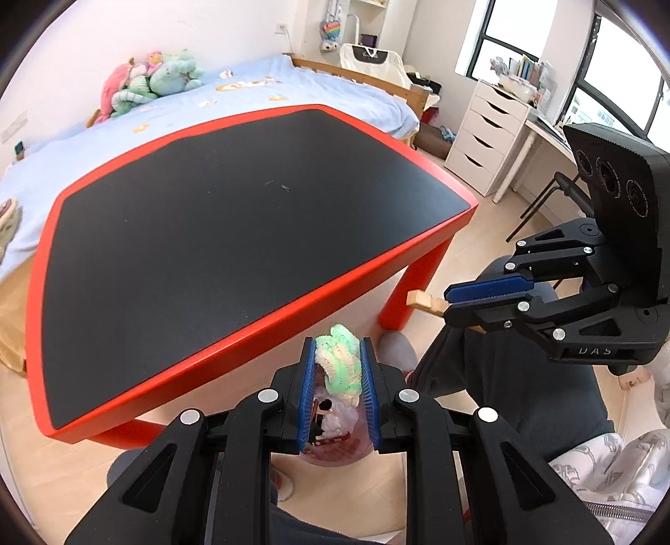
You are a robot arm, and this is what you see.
Estimate the distance between the camera and the pink bin at (335, 440). I need it in inches. Tell me briefly.
Depth: 20.8 inches.
Please compare the bed at (210, 105) and the clothespin at (423, 301) and say which is nearer to the camera. Answer in a sentence.
The clothespin is closer.
Is the separation between point (398, 158) and the camera under 8.1 inches? (Y/N)
N
Give the depth of point (252, 400) relative to the camera. I need it in inches. Tell me briefly.
Roughly 2.9 inches.
which of point (169, 247) and point (159, 146) does the camera see from farther away
Answer in a sentence.
Point (159, 146) is the more distant one.
Q: distance between the clothespin at (423, 301) and the bed at (210, 105), in inches? Answer in a sentence.
I get 40.4 inches.
What's the distance to point (420, 321) from the camera position, in inches? Tell me briefly.
Maybe 31.6 inches.
From where this photo was taken, how far away is point (468, 196), in inches? Tell me briefly.
About 15.5 inches from the camera.
